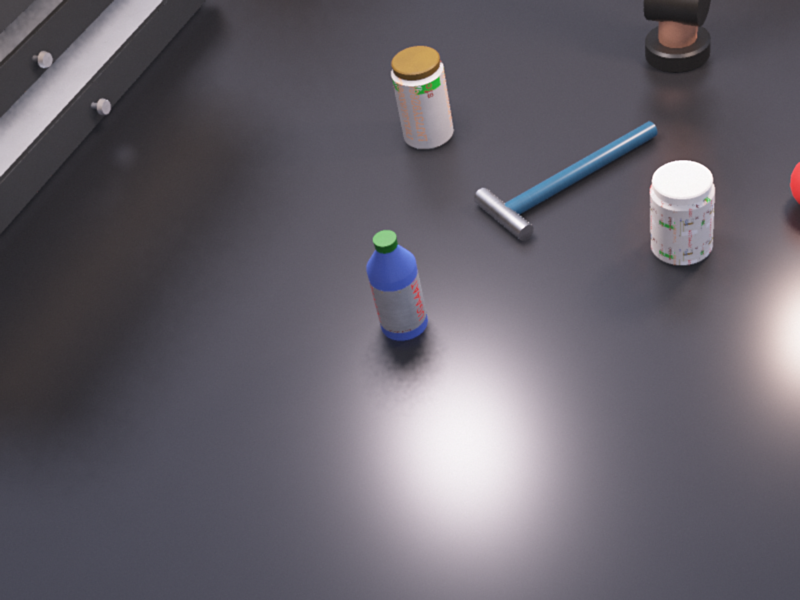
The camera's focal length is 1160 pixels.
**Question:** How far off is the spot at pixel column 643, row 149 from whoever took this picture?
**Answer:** 1.76 m

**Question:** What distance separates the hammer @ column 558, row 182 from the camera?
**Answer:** 1.71 m

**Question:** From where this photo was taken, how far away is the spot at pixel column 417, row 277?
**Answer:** 1.52 m

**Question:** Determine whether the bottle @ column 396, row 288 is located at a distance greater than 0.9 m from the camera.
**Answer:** yes

